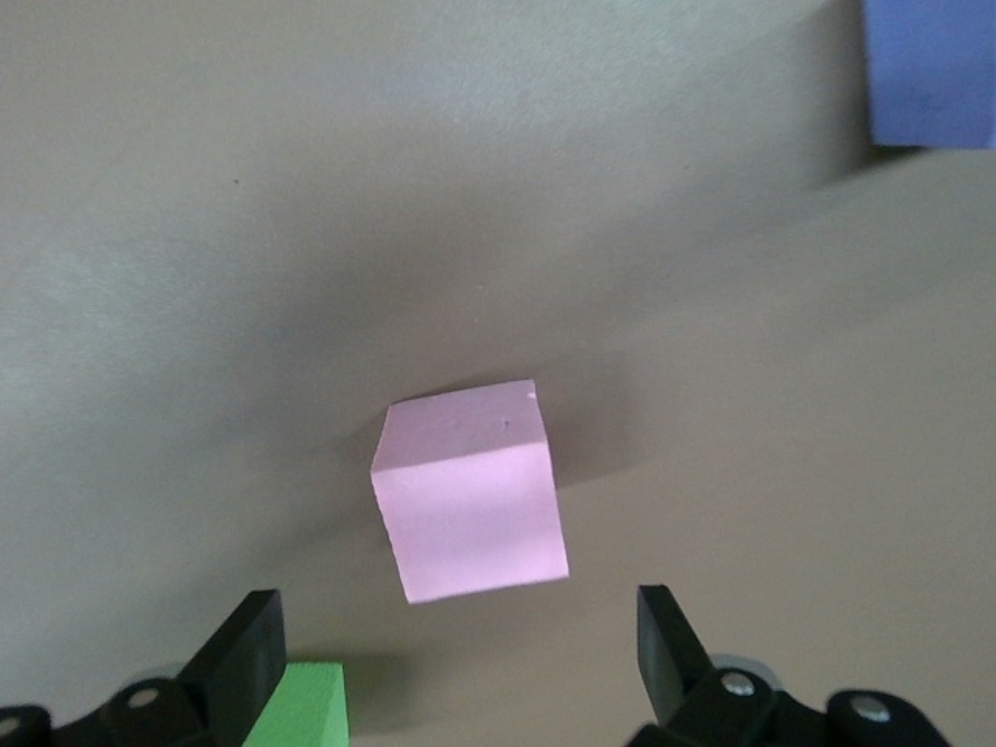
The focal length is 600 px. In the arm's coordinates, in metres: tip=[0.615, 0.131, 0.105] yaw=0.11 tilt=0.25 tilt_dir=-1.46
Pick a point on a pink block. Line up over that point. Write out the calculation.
Pink block: at (461, 473)
Where the gripper would land: (468, 509)
Error right in the image ≈ -0.002 m
Error up in the image ≈ 0.013 m
Image right, in the arm's axes = (cos(yaw), sin(yaw)) = (cos(0.11), sin(0.11)) = (0.994, 0.110)
Image up, in the arm's axes = (-sin(yaw), cos(yaw)) = (-0.110, 0.994)
Move = error right × image right + error up × image up = -0.002 × (0.994, 0.110) + 0.013 × (-0.110, 0.994) = (-0.003, 0.013) m
New position = tip + move = (0.615, 0.131) + (-0.003, 0.013) = (0.612, 0.144) m
Distance to move = √((-0.003)² + 0.013²) = 0.013 m
Lined up before the move (within 0.02 m)? 0.013 < 0.02, so yes
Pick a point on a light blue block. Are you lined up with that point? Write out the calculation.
Light blue block: at (931, 47)
Where the gripper would land: (468, 509)
Error right in the image ≈ 0.143 m
Error up in the image ≈ 0.140 m
Image right, in the arm's axes = (cos(yaw), sin(yaw)) = (cos(0.11), sin(0.11)) = (0.994, 0.110)
Image up, in the arm's axes = (-sin(yaw), cos(yaw)) = (-0.110, 0.994)
Move = error right × image right + error up × image up = 0.143 × (0.994, 0.110) + 0.140 × (-0.110, 0.994) = (0.127, 0.155) m
New position = tip + move = (0.615, 0.131) + (0.127, 0.155) = (0.742, 0.286) m
Distance to move = √(0.127² + 0.155²) = 0.200 m
Lined up (within 0.02 m)? 0.200 ≥ 0.02, so no
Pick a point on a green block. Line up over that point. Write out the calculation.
Green block: at (302, 715)
Where the gripper would land: (468, 509)
Error right in the image ≈ -0.089 m
Error up in the image ≈ -0.147 m
Image right, in the arm's axes = (cos(yaw), sin(yaw)) = (cos(0.11), sin(0.11)) = (0.994, 0.110)
Image up, in the arm's axes = (-sin(yaw), cos(yaw)) = (-0.110, 0.994)
Move = error right × image right + error up × image up = -0.089 × (0.994, 0.110) + (-0.147) × (-0.110, 0.994) = (-0.072, -0.156) m
New position = tip + move = (0.615, 0.131) + (-0.072, -0.156) = (0.543, -0.025) m
Distance to move = √((-0.072)² + (-0.156)²) = 0.172 m
Lined up before the move (within 0.02 m)? 0.172 ≥ 0.02, so no
